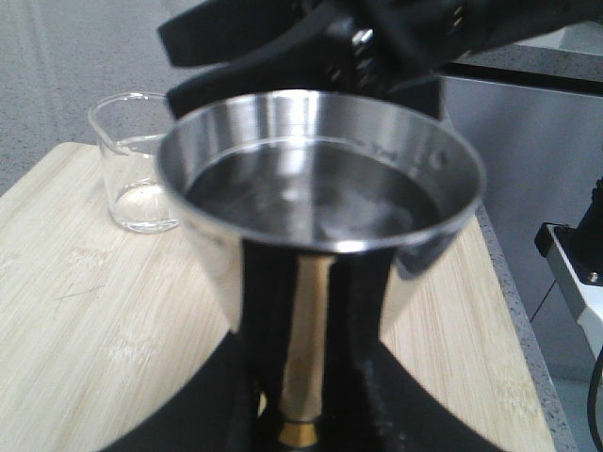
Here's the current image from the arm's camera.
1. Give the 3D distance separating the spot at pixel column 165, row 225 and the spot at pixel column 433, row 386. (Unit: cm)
15.9 cm
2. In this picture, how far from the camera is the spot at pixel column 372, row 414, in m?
0.070 m
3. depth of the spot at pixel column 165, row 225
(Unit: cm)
25.8 cm
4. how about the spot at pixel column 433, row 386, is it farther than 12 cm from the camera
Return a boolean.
True
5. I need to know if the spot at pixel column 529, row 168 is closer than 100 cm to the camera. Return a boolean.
True
